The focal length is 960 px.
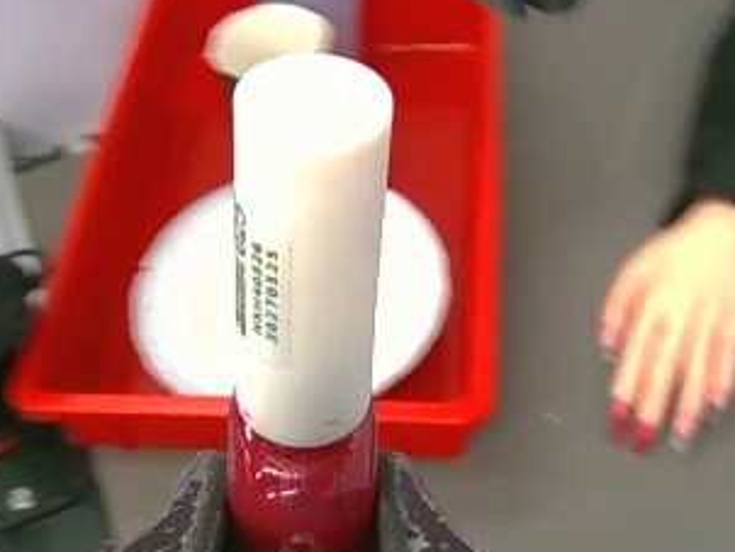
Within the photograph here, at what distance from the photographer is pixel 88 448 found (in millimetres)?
631

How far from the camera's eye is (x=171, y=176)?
0.783 metres

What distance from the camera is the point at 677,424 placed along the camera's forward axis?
0.585 metres

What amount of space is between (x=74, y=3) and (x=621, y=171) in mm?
476

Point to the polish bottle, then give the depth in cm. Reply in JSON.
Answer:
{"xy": [298, 536], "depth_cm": 11.7}

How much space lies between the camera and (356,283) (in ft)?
0.336

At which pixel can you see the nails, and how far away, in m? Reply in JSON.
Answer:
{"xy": [624, 414], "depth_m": 0.598}

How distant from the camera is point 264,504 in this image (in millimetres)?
117

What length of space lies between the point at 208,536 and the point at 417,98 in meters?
0.731

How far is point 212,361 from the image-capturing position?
62.2cm

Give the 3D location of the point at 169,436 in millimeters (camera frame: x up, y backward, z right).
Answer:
(-102, -597, -126)

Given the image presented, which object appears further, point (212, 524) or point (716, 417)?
point (716, 417)

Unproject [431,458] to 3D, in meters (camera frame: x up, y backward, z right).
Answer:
(-0.116, -0.600, 0.041)

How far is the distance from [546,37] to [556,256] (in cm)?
25.0

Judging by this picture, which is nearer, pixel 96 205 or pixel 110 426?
pixel 110 426

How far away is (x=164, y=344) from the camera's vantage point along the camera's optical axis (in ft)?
2.037

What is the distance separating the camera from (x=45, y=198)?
793mm

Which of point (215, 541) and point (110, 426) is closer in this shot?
point (215, 541)

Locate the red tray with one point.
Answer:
[436, 404]

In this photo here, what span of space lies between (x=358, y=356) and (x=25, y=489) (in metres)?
0.559
